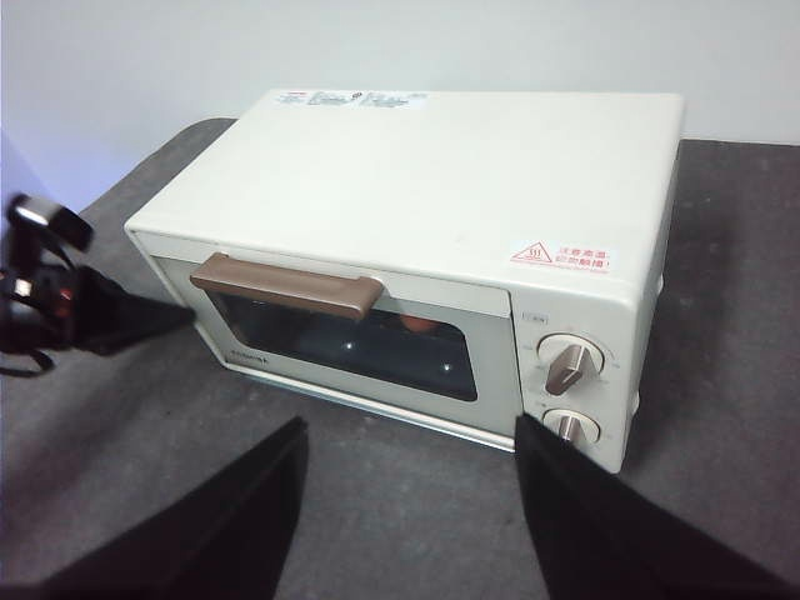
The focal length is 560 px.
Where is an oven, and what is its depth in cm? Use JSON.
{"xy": [449, 188], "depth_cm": 36.7}
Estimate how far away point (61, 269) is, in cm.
44.1
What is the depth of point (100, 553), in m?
0.072
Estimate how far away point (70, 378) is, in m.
0.615
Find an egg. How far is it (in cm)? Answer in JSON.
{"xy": [423, 324], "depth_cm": 37.0}
